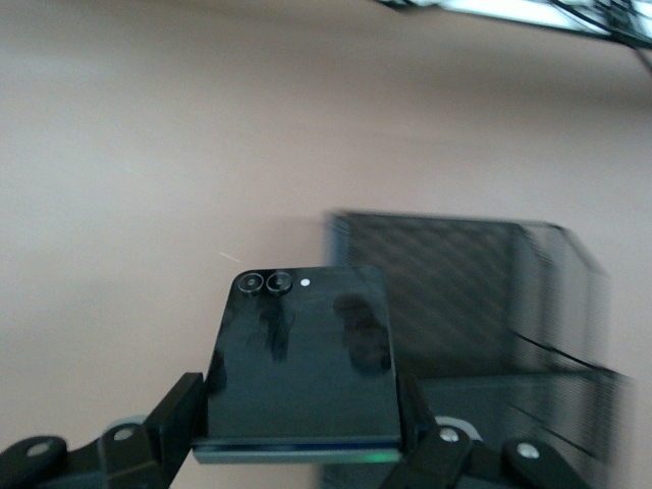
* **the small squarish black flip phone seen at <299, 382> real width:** 6.8 centimetres.
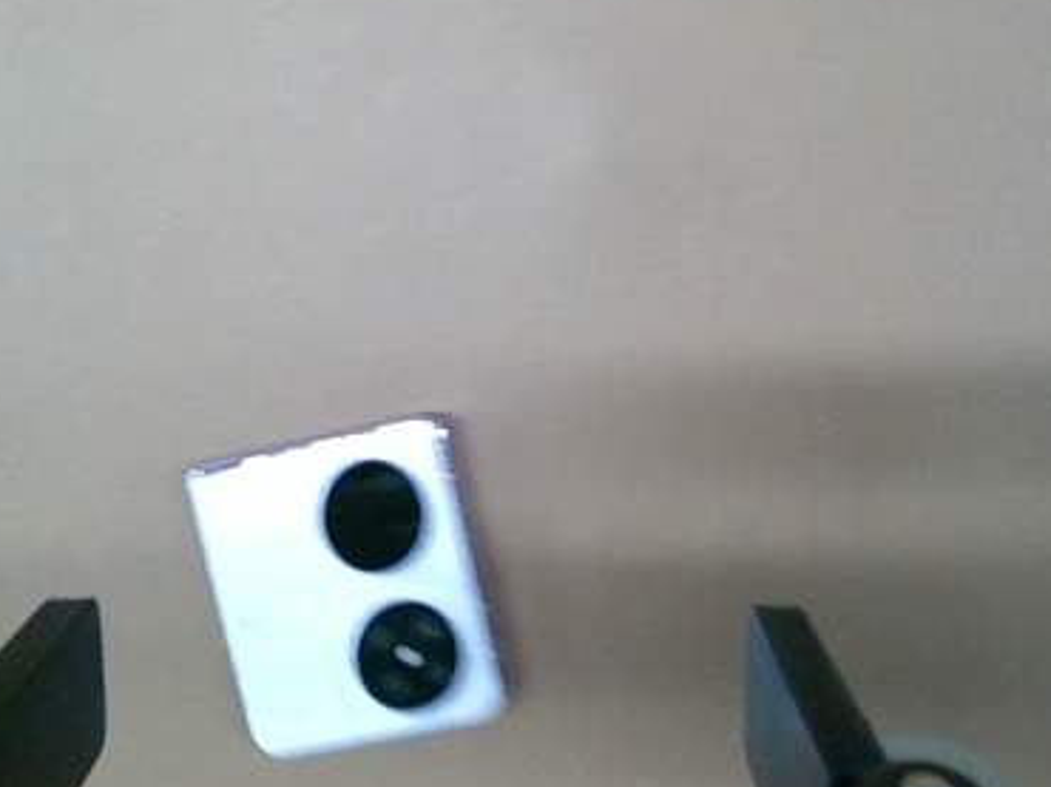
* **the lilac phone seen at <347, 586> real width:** 7.9 centimetres.
